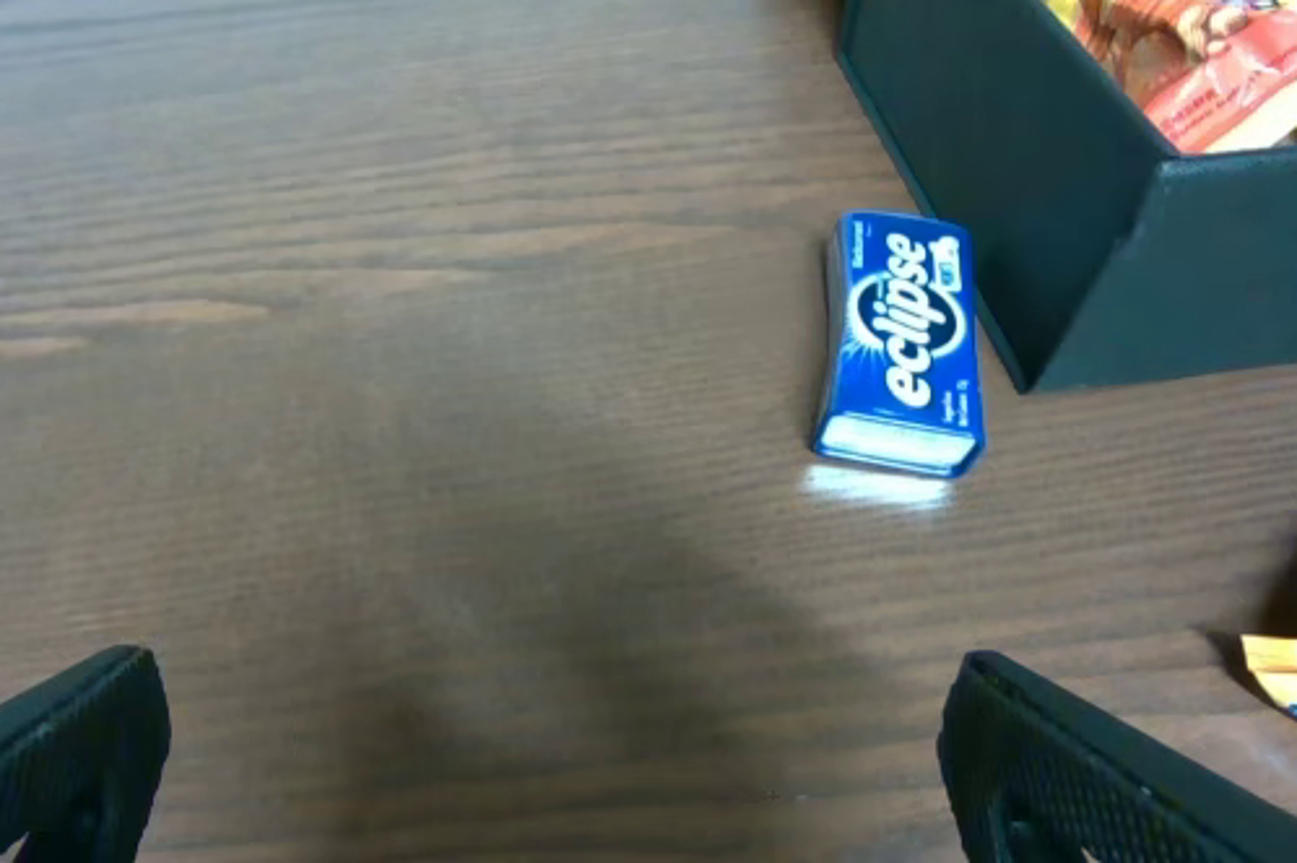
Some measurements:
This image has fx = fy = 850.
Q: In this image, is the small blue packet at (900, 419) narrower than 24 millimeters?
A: No
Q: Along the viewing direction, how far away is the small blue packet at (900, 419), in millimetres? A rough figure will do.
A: 210
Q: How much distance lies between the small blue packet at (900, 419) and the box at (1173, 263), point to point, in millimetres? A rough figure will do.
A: 71
